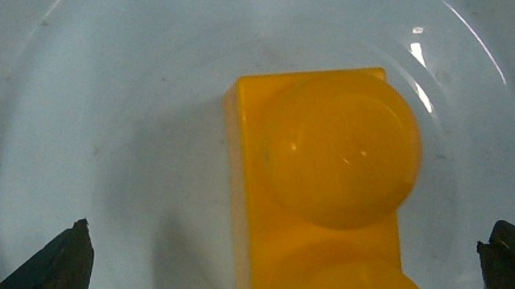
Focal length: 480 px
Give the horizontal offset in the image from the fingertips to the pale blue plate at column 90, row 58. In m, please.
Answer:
Maybe 0.048 m left.
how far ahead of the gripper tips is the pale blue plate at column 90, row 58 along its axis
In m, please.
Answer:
The pale blue plate at column 90, row 58: 0.045 m.
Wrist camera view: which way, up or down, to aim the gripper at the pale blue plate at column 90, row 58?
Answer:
Up, in the image.
